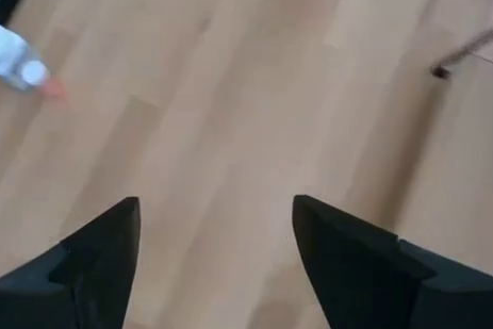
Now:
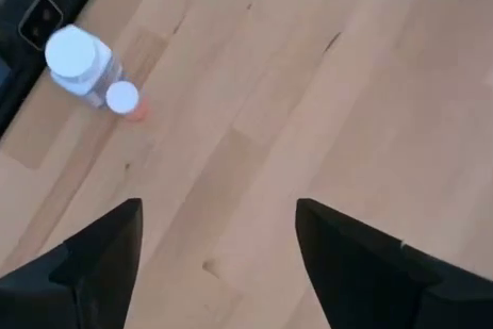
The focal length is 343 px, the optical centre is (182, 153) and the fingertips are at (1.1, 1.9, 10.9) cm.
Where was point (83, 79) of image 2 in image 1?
[0, 60]
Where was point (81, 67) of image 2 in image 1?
out of view
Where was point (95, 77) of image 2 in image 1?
[11, 59]
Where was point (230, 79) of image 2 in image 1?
[127, 60]
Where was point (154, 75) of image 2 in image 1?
[68, 63]
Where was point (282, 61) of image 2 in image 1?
[167, 42]
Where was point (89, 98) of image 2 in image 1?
[12, 79]
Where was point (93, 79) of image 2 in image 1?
[9, 60]
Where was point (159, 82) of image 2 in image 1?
[72, 68]
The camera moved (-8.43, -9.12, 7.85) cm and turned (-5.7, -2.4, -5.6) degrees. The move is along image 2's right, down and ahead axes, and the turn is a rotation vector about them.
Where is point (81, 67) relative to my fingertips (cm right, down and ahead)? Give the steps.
Same point in image 1: out of view, so can't triangulate
Depth ≈ 26.1 cm
Right of the camera = (x - centre x) * depth / focal length = (81 - 182) * 26.1 / 343 = -7.7 cm
Down from the camera = (y - centre y) * depth / focal length = (67 - 153) * 26.1 / 343 = -6.5 cm
Offset = (right, down, depth) - fingertips = (-7.7, -6.5, 26.1) - (1.1, 1.9, 10.9) = (-8.8, -8.4, 15.2) cm
If I closed now, would that point be between the fingertips? no
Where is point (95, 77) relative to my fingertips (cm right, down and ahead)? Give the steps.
Same point in image 1: (11, 59)
Lens distortion: small
With the camera's turn undone = (11, 59) rotated by (5.7, 2.4, 5.6) degrees = (35, 7)
Parallax in y = 7 - 77 = -70 px
Pixels from centre = 7 - 153 = -146 px
Depth = (focal length * move down - pixels from centre * move ahead) / parallax = (343 * (-9.12) - (-146) * 7.85) / (-70) = (-3128.16 - (-1146.1)) / (-70) = -1982.06 / (-70) = 28.3 cm
Right of the camera = (x - centre x) * depth / focal length = (95 - 182) * 28.3 / 343 = -7.2 cm
Down from the camera = (y - centre y) * depth / focal length = (77 - 153) * 28.3 / 343 = -6.3 cm
Offset = (right, down, depth) - fingertips = (-7.2, -6.3, 28.3) - (1.1, 1.9, 10.9) = (-8.3, -8.2, 17.4) cm
If I closed now, would that point be between the fingertips? no
